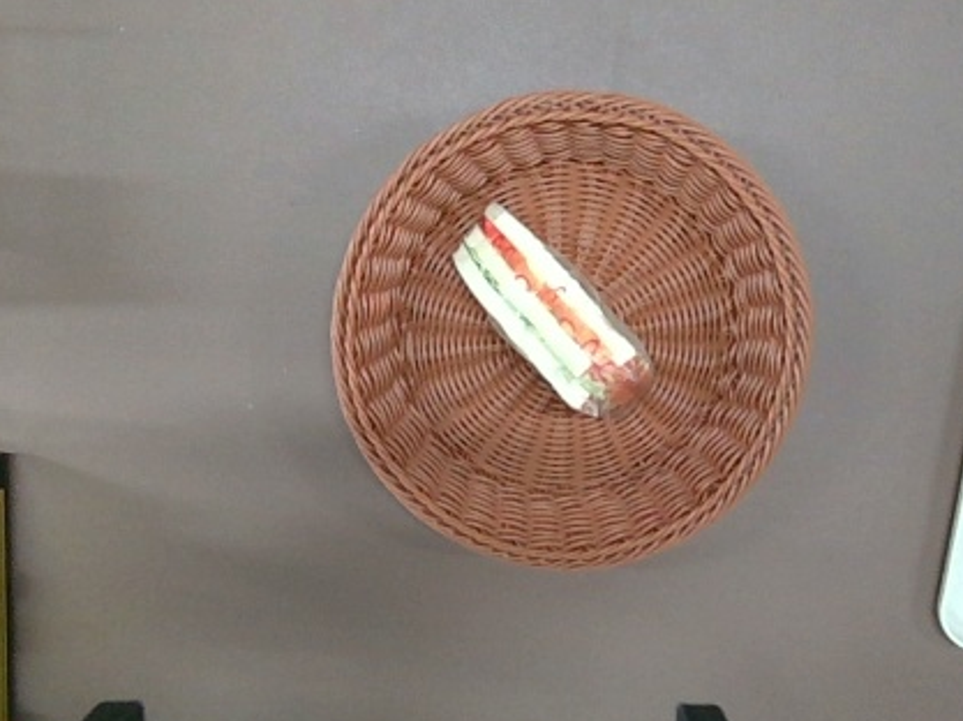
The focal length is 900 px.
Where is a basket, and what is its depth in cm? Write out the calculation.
Pixel: (666, 220)
Endpoints: (333, 330), (809, 330)
Size in the image = 809 - 333 = 476 px
True size ≈ 29.1 cm
Distance from the camera = focal length * true size / size in the image = 900 * 29.1 / 476 = 55.0 cm
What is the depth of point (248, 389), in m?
0.62
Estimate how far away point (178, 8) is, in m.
0.57
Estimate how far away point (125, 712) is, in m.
0.14
